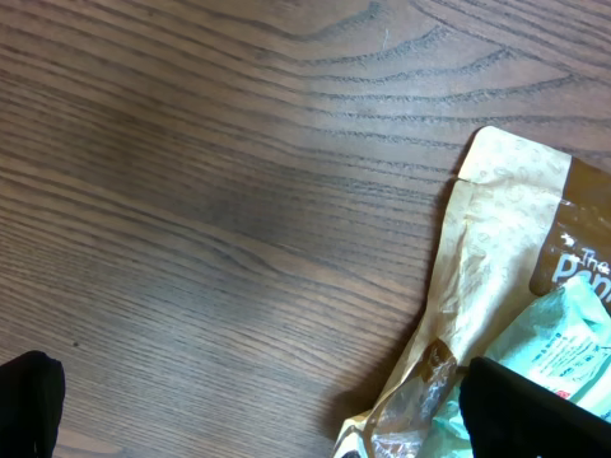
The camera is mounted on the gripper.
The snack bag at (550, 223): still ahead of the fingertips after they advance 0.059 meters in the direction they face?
Yes.
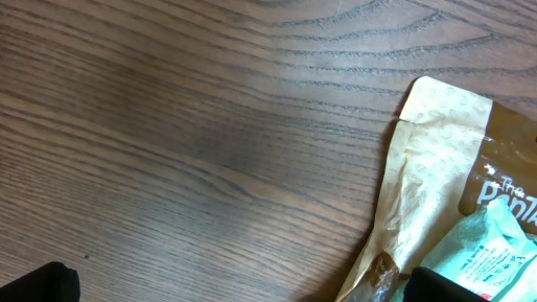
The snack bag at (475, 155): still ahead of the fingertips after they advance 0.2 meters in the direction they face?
No.
